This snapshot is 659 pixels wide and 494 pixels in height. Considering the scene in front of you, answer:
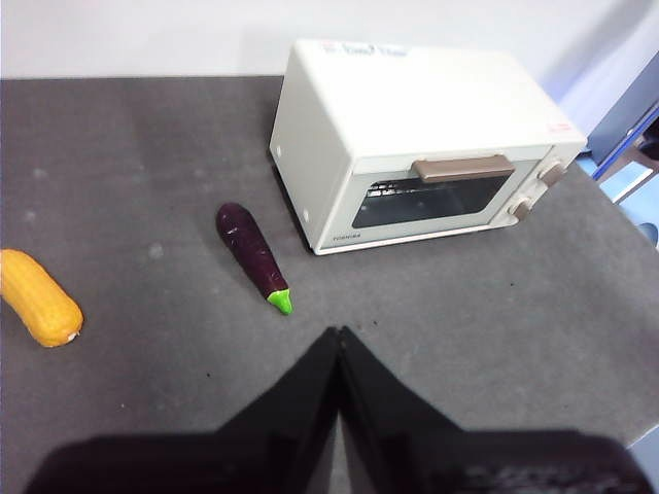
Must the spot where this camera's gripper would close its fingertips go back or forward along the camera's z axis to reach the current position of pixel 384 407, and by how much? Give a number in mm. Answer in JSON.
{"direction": "back", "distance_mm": 38}

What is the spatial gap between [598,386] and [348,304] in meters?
0.360

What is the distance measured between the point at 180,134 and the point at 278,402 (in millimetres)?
689

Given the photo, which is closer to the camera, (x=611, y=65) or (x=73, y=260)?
(x=73, y=260)

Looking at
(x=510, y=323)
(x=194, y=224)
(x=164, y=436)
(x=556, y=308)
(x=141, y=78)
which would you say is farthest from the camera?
(x=141, y=78)

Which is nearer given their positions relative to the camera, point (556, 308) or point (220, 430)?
point (220, 430)

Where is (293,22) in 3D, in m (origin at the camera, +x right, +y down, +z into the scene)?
(-0.074, -0.386, 0.802)

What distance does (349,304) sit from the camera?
0.602 metres

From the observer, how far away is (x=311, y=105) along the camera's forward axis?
1.772 ft

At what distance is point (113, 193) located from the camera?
1.993 ft

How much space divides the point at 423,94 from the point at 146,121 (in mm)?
412

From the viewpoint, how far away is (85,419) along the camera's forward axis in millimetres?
442

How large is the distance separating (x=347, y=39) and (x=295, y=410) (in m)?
0.897

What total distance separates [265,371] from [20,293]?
25.5 cm

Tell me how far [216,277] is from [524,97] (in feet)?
1.549

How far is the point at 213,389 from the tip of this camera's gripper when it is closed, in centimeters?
40.9

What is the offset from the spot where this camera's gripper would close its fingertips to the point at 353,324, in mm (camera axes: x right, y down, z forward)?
(20, 67, 462)

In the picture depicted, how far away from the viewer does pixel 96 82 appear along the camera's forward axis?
72.4 cm

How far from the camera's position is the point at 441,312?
636mm

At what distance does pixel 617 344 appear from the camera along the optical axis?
69.4 cm

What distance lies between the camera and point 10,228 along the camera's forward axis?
538mm

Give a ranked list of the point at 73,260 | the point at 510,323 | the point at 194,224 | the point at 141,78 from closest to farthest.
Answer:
1. the point at 73,260
2. the point at 194,224
3. the point at 510,323
4. the point at 141,78

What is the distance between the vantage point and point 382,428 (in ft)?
0.256

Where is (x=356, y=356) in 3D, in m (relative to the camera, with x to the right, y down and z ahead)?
(0.005, 0.025, 0.109)

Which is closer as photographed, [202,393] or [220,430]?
[220,430]

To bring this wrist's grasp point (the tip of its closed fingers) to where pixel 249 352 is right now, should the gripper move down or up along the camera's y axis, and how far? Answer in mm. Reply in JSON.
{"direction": "down", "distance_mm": 89}

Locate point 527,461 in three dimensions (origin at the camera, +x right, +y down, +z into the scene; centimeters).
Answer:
(2.1, 2.4, 5.2)
